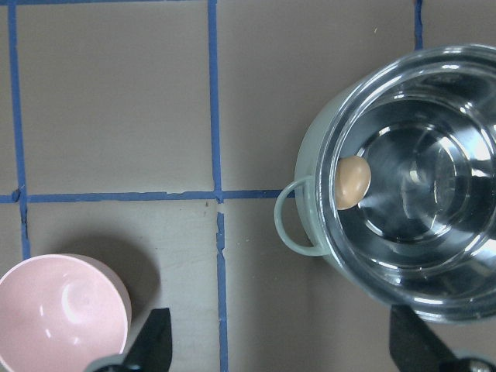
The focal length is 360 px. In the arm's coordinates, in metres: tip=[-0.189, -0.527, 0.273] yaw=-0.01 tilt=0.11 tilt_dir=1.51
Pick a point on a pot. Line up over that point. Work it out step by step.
Pot: pixel (415, 243)
Going straight down, the gripper lands at: (261, 234)
Offset right in the picture ≈ 0.169 m
Offset up in the picture ≈ -0.008 m
Picture right, in the arm's axes = (cos(yaw), sin(yaw)) = (cos(-0.01), sin(-0.01)) = (1.000, -0.010)
Picture up, in the arm's axes = (-sin(yaw), cos(yaw)) = (0.010, 1.000)
Move = offset right × picture right + offset up × picture up = 0.169 × (1.000, -0.010) + (-0.008) × (0.010, 1.000) = (0.169, -0.010) m
Target = tip + move = (-0.189, -0.527) + (0.169, -0.010) = (-0.020, -0.537) m
Distance to move = √(0.169² + (-0.010)²) = 0.169 m
Already lined up (within 0.02 m)? 0.169 ≥ 0.02, so no
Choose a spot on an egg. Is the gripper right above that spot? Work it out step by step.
Egg: pixel (352, 181)
Going straight down, the gripper lands at: (261, 234)
Offset right in the picture ≈ 0.089 m
Offset up in the picture ≈ 0.062 m
Picture right, in the arm's axes = (cos(yaw), sin(yaw)) = (cos(-0.01), sin(-0.01)) = (1.000, -0.010)
Picture up, in the arm's axes = (-sin(yaw), cos(yaw)) = (0.010, 1.000)
Move = offset right × picture right + offset up × picture up = 0.089 × (1.000, -0.010) + 0.062 × (0.010, 1.000) = (0.090, 0.061) m
Target = tip + move = (-0.189, -0.527) + (0.090, 0.061) = (-0.099, -0.466) m
Distance to move = √(0.090² + 0.061²) = 0.109 m
Lined up (within 0.02 m)? 0.109 ≥ 0.02, so no
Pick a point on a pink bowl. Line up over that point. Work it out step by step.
Pink bowl: pixel (66, 304)
Going straight down, the gripper lands at: (261, 234)
Offset right in the picture ≈ -0.239 m
Offset up in the picture ≈ -0.079 m
Picture right, in the arm's axes = (cos(yaw), sin(yaw)) = (cos(-0.01), sin(-0.01)) = (1.000, -0.010)
Picture up, in the arm's axes = (-sin(yaw), cos(yaw)) = (0.010, 1.000)
Move = offset right × picture right + offset up × picture up = -0.239 × (1.000, -0.010) + (-0.079) × (0.010, 1.000) = (-0.240, -0.077) m
Target = tip + move = (-0.189, -0.527) + (-0.240, -0.077) = (-0.429, -0.604) m
Distance to move = √((-0.240)² + (-0.077)²) = 0.252 m
Already lined up (within 0.02 m)? 0.252 ≥ 0.02, so no
